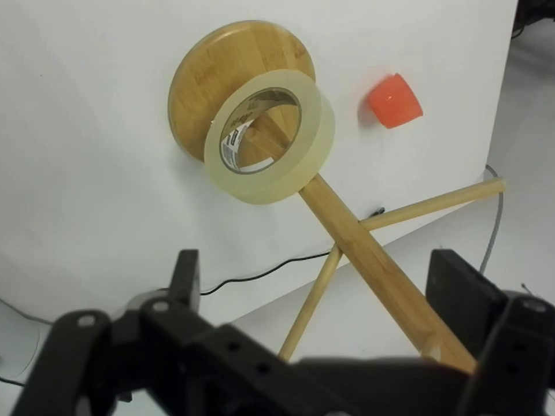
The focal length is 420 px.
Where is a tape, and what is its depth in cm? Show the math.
Location: (265, 182)
Opposite edges: (236, 197), (306, 76)
Size in pixels = sqrt((306 - 236)**2 + (197 - 76)**2) = 140 px
Real size ~ 11.2 cm
Depth = focal length * real size / size in pixels = 420 * 11.2 / 140 = 33.6 cm
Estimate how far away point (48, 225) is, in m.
0.475
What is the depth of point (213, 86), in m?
0.421
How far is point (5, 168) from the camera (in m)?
0.415
